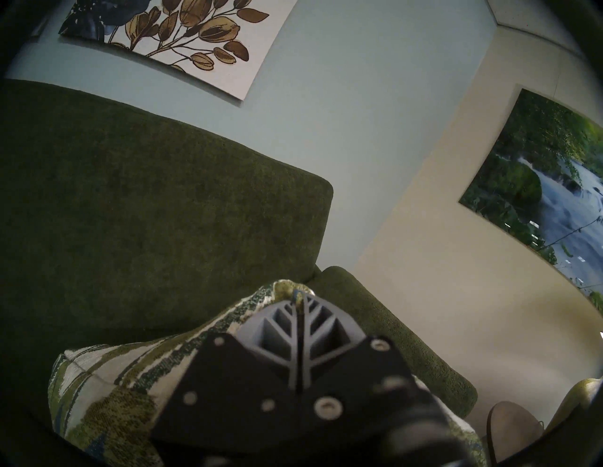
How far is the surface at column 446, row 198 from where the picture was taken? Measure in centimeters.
Depth: 131 centimeters.

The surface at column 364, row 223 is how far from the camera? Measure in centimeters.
I'd say 148 centimeters.

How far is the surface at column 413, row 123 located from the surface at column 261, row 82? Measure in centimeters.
Roughly 88 centimeters in a straight line.

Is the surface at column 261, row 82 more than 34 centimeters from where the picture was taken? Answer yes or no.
Yes

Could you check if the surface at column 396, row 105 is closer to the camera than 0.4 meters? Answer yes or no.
No

